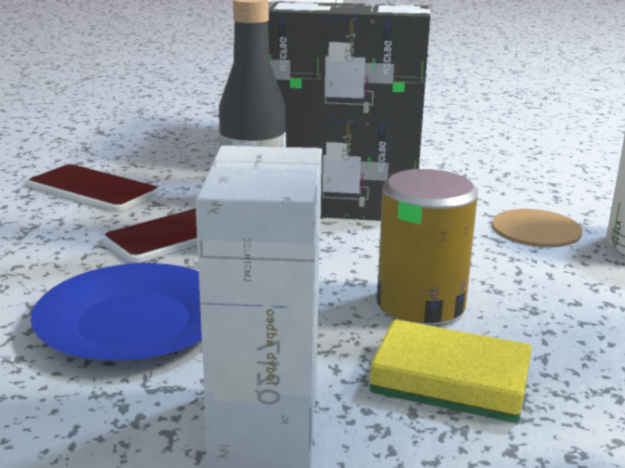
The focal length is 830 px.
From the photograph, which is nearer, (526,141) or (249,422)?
(249,422)

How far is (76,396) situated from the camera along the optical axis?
1.883 ft

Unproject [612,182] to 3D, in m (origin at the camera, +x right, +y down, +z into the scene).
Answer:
(0.348, -0.060, 0.975)

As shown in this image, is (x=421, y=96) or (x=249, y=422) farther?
(x=421, y=96)

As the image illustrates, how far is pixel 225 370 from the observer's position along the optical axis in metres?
0.476

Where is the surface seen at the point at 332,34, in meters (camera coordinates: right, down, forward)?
(0.019, -0.188, 0.786)

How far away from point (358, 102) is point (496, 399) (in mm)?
359

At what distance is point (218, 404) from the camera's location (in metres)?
0.486

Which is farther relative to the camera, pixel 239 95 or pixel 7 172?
pixel 7 172

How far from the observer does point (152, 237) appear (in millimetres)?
795

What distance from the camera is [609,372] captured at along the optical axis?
2.013 ft

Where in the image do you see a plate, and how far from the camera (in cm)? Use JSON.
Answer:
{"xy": [122, 312], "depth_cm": 67.2}

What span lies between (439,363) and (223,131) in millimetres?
293

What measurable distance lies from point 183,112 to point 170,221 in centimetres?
41.6

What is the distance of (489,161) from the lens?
1.036 meters

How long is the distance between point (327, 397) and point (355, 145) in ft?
1.062

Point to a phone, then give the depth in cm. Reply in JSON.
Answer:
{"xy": [154, 237], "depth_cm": 79.5}

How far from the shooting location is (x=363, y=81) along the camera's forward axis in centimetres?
80.2

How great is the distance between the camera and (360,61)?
794 mm
